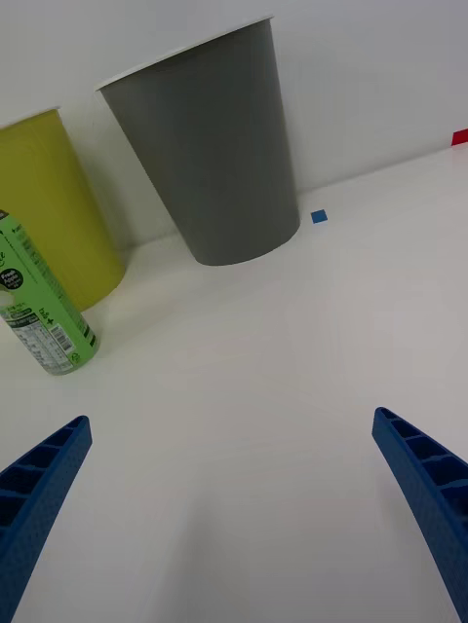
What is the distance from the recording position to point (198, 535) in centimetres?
22.0

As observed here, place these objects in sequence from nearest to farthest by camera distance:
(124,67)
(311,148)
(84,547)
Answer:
(84,547)
(124,67)
(311,148)

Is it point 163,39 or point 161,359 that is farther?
point 163,39

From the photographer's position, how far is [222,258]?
483 mm

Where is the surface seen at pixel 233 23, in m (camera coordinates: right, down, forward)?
(0.001, -0.360, 0.472)

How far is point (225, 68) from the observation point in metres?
0.36

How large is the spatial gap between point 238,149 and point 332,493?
0.34m

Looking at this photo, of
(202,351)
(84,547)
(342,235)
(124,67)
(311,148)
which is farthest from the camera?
(311,148)

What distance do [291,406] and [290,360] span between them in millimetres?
48

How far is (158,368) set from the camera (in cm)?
36.0

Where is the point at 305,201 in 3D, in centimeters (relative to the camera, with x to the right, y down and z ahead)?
(11.0, -16.6, 57.5)

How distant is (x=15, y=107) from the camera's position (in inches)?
20.68

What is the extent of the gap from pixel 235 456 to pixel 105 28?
52.7cm

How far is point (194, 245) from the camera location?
0.50m

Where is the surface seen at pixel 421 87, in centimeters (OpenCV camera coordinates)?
(25.9, -30.9, 51.8)

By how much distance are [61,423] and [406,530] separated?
28.3 centimetres

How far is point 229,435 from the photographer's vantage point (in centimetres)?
27.1

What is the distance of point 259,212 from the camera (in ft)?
1.48

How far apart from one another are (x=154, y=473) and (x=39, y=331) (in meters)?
0.19

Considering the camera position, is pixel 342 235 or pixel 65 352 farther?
pixel 342 235

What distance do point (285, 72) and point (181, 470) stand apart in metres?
0.51

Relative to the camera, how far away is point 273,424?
0.27m

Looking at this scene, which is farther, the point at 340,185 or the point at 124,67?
the point at 340,185
